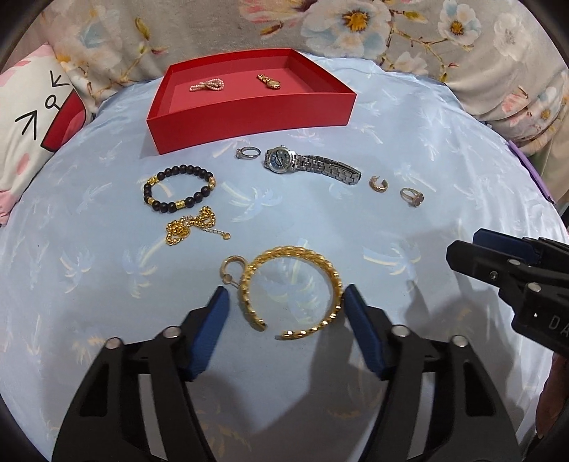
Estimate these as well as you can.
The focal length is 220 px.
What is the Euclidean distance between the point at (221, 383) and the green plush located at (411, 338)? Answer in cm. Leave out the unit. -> Green plush not visible.
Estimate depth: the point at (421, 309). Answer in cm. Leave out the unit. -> 12.2
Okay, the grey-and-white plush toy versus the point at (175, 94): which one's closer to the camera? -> Not in view.
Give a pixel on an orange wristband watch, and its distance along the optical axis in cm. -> Not found.
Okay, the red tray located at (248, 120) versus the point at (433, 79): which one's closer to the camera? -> red tray located at (248, 120)
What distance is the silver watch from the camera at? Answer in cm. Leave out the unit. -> 19.3
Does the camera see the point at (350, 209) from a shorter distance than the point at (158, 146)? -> Yes.
